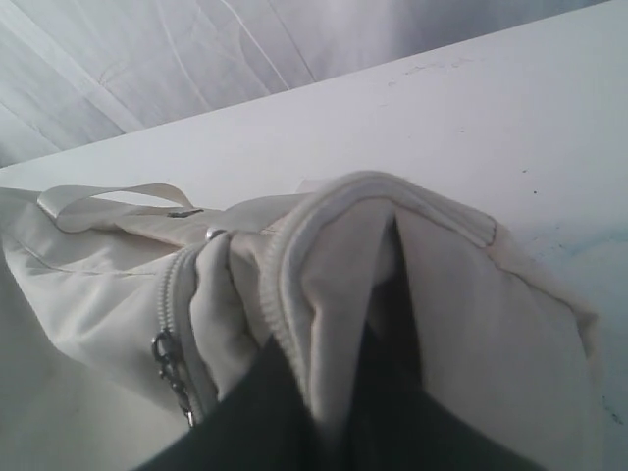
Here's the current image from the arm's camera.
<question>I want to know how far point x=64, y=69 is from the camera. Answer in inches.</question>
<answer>approximately 33.9 inches</answer>
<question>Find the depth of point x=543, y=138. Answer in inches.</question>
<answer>approximately 15.9 inches</answer>
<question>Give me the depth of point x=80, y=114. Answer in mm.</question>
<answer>approximately 960 millimetres</answer>
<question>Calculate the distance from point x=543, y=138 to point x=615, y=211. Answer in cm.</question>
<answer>approximately 9.2 centimetres</answer>
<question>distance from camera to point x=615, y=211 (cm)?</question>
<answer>approximately 33.7 centimetres</answer>
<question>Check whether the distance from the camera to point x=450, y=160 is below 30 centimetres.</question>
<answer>no</answer>
